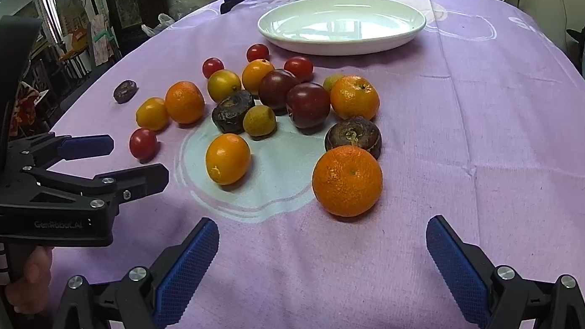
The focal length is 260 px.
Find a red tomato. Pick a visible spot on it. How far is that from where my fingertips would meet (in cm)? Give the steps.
Where the fingertips would meet: at (326, 217), depth ≈ 12.9 cm
Red tomato: at (300, 66), depth ≈ 26.6 cm
Forward = object depth - fingertip depth = 26.6 - 12.9 = 13.7 cm
Right of the fingertips ≈ -2.6 cm
Down from the fingertips ≈ -12.2 cm
Total distance = √(forward² + right² + down²) = √(13.7² + (-2.6)² + (-12.2)²) = 18.5 cm
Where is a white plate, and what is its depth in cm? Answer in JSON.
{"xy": [335, 24], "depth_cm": 39.4}
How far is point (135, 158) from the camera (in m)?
0.220
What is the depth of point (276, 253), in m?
0.147
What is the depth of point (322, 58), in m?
0.317
